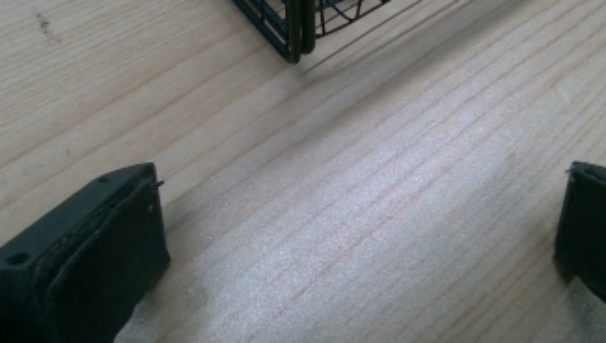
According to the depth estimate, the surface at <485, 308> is 9.2 cm from the camera.
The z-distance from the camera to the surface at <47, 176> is 11.0 cm.
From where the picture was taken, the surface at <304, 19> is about 9.8 cm away.
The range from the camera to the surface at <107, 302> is 7.0 cm.
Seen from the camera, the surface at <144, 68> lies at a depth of 12.4 cm.
